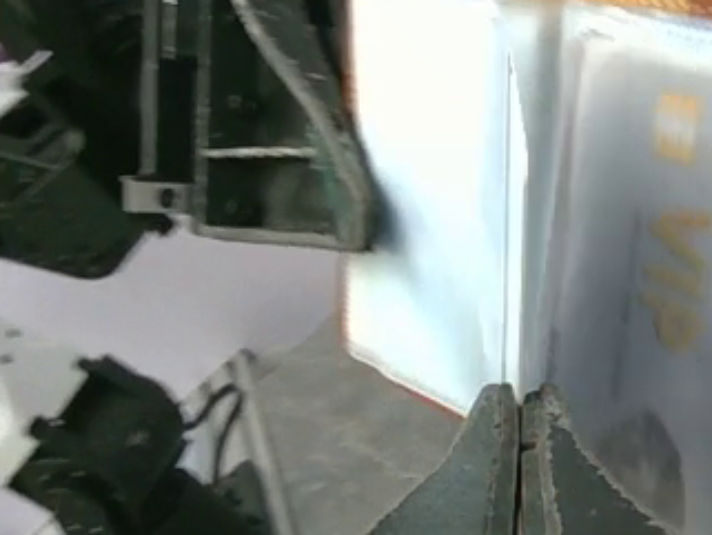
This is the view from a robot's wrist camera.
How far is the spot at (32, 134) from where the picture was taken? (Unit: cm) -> 40.7
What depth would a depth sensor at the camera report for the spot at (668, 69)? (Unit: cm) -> 15.3
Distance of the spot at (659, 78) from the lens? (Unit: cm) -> 15.4
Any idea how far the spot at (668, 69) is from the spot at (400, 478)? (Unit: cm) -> 43.0
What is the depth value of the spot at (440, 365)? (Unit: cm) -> 21.9
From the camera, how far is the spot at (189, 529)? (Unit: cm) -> 57.3
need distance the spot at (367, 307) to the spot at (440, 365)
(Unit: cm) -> 2.9
